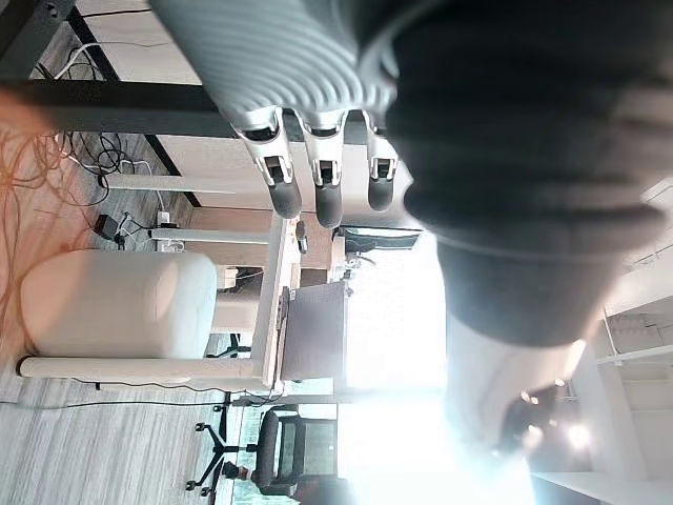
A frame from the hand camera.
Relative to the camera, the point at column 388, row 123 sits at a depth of 6 cm.
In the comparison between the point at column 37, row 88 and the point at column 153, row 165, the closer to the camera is the point at column 37, row 88.
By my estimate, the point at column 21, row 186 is 80 cm from the camera.
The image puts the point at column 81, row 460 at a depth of 108 cm.
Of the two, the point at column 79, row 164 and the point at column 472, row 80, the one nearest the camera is the point at column 472, row 80.
